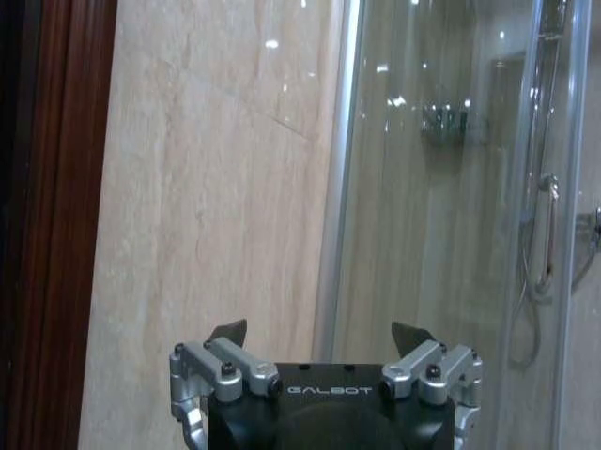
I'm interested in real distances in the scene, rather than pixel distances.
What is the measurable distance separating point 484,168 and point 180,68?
0.55m

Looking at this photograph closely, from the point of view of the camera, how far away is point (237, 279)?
1.788 ft

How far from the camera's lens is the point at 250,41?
1.755ft

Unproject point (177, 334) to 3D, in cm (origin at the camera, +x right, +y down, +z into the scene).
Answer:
(-19.2, 12.2, 46.2)

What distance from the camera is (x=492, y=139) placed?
58.1 centimetres

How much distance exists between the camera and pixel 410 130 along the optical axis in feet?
2.28

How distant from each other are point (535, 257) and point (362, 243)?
12.98 inches

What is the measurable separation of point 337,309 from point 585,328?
98.5cm

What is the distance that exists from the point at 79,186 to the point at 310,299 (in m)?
0.49

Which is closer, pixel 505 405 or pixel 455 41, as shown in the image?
pixel 505 405

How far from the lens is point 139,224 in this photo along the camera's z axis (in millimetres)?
409

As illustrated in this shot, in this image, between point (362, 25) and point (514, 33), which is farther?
point (362, 25)

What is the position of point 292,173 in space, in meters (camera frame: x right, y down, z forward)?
(-0.023, -0.084, 0.644)

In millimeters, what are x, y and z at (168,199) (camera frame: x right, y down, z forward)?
(-194, -30, 438)

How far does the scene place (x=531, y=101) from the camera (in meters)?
0.54

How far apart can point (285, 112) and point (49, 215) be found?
406 mm

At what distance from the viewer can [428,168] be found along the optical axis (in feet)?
2.17

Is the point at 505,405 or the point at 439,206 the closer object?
the point at 505,405

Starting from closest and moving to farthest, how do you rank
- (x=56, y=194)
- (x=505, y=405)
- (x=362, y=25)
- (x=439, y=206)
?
(x=56, y=194) → (x=505, y=405) → (x=439, y=206) → (x=362, y=25)

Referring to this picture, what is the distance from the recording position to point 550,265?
52.0 cm

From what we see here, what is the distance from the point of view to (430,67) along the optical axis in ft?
2.23

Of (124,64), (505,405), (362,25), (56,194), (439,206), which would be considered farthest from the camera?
(362,25)

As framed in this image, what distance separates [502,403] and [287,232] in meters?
0.46
